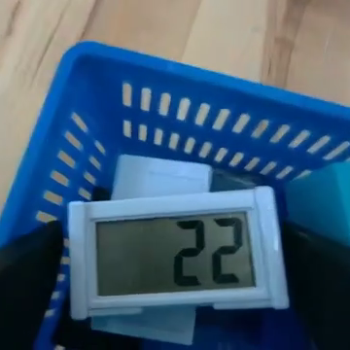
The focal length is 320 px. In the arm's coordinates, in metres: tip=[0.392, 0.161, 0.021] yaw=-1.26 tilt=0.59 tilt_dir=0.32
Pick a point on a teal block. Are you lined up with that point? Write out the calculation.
Teal block: at (336, 204)
Going straight down, the gripper lands at: (169, 232)
Gap right in the picture ≈ 0.050 m
Gap up in the picture ≈ 0.007 m
Picture right, in the arm's axes = (cos(yaw), sin(yaw)) = (cos(-1.26), sin(-1.26)) = (0.306, -0.952)
Picture up, in the arm's axes = (-sin(yaw), cos(yaw)) = (0.952, 0.306)
Move = gap right × picture right + gap up × picture up = 0.050 × (0.306, -0.952) + 0.007 × (0.952, 0.306) = (0.022, -0.045) m
Target = tip + move = (0.392, 0.161) + (0.022, -0.045) = (0.414, 0.116) m
Length of the move = √(0.022² + (-0.045)²) = 0.050 m
Lined up (within 0.02 m)? 0.050 ≥ 0.02, so no
